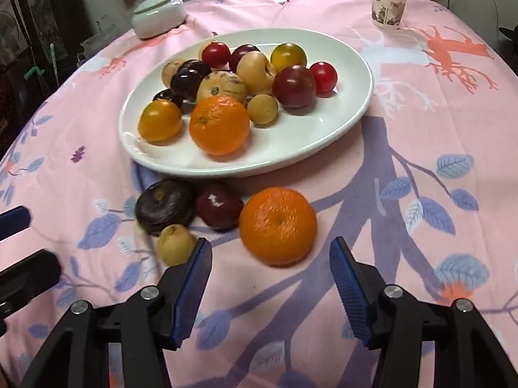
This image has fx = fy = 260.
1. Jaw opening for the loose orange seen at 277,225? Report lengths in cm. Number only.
4.4
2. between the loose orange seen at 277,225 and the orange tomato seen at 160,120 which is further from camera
orange tomato
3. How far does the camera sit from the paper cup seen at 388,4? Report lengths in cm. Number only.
31.8
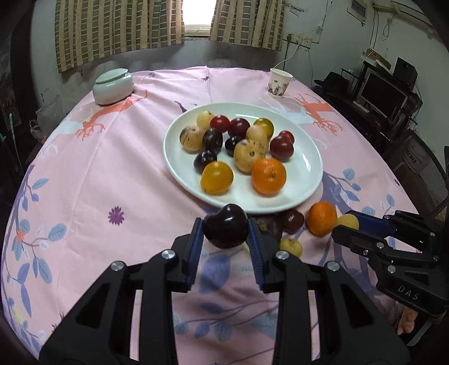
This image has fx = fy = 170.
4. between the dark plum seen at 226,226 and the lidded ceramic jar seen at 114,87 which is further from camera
lidded ceramic jar
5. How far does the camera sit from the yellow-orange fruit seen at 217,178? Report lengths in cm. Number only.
20.3
